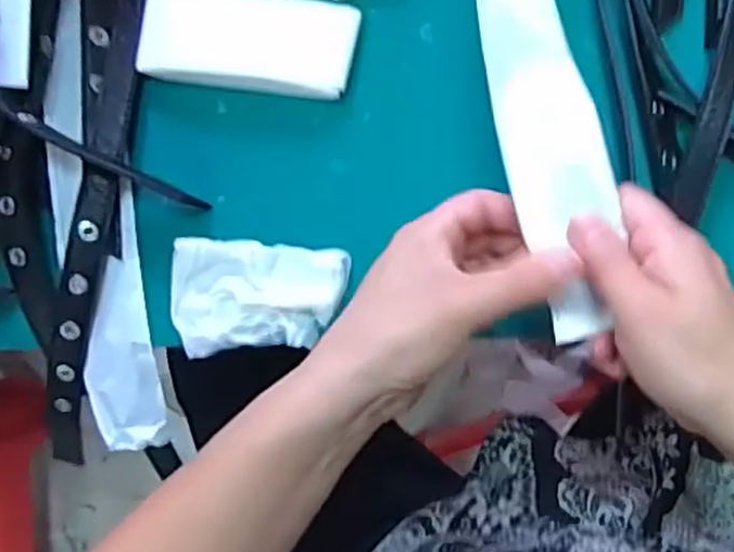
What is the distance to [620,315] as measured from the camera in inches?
11.48

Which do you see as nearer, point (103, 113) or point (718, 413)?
point (718, 413)

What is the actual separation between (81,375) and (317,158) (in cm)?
18.9

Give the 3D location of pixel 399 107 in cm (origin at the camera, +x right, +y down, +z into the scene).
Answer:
(2.0, -9.6, 43.2)

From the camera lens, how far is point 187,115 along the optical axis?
1.492 feet

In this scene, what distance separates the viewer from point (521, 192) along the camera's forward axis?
32.2 cm

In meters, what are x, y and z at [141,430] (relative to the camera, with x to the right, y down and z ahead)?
(-0.129, 0.091, 0.458)

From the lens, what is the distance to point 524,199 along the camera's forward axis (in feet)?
1.055

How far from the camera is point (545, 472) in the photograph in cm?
48.5

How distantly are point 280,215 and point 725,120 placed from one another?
25.2 cm

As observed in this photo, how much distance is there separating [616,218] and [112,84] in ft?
0.988

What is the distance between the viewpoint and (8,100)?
17.37 inches

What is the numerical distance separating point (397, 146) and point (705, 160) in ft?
0.561

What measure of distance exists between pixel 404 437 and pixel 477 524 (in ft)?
0.611

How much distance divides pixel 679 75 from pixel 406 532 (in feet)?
1.125

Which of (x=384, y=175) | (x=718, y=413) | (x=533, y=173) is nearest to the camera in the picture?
(x=718, y=413)

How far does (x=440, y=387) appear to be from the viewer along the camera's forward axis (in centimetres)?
116.1

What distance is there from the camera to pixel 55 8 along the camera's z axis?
1.542ft

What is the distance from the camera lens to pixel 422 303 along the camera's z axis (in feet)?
1.015

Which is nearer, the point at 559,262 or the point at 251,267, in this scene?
the point at 559,262

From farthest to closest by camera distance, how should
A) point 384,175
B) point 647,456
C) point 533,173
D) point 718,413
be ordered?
point 647,456 > point 384,175 > point 533,173 > point 718,413

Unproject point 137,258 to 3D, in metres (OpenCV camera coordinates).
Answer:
(-0.130, -0.010, 0.458)
